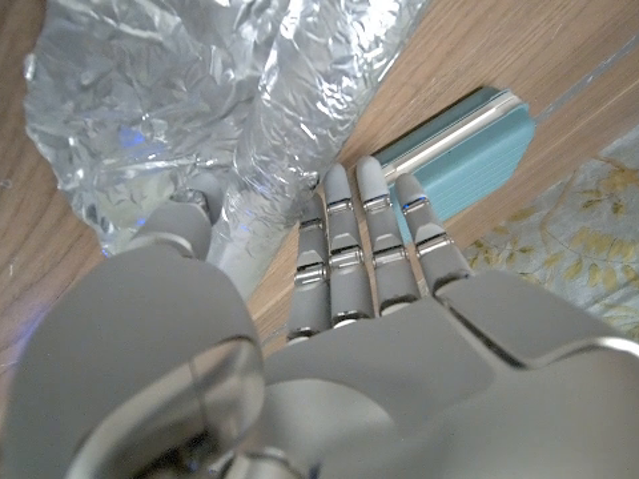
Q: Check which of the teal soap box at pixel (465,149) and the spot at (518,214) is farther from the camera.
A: spot at (518,214)
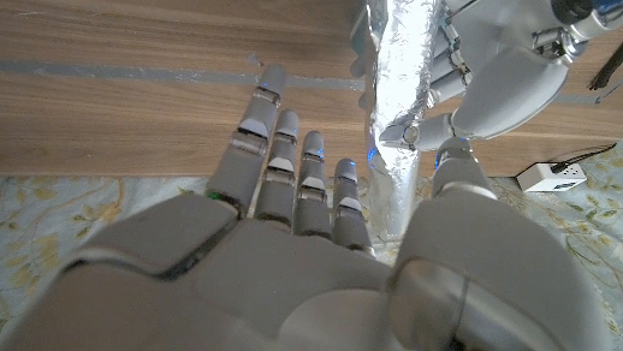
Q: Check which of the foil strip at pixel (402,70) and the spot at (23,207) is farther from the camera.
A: spot at (23,207)
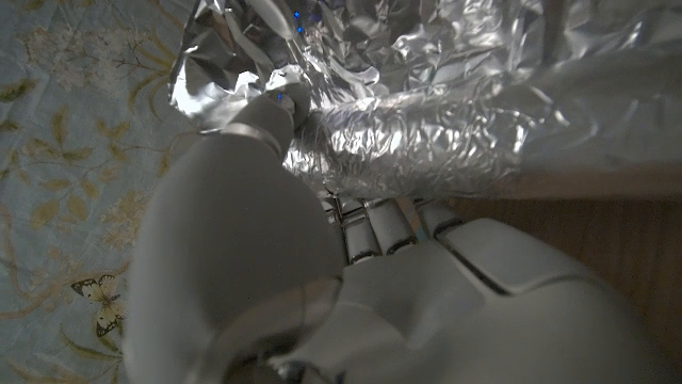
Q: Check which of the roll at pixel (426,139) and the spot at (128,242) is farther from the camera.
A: spot at (128,242)
